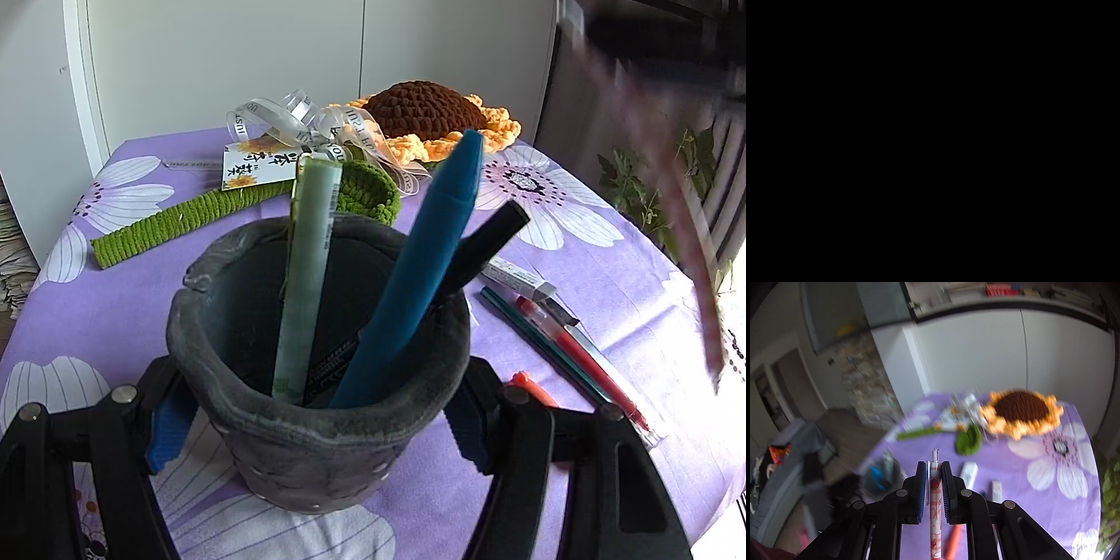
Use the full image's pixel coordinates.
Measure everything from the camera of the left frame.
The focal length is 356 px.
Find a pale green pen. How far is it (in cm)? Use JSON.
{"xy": [308, 276], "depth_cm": 9.2}
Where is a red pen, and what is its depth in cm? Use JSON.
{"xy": [589, 363], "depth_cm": 15.8}
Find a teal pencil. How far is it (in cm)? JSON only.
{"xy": [543, 346], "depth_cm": 17.7}
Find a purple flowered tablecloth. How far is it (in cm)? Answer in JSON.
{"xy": [103, 311], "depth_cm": 19.1}
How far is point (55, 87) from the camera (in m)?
0.45
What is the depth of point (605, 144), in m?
0.66
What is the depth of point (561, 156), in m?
0.82
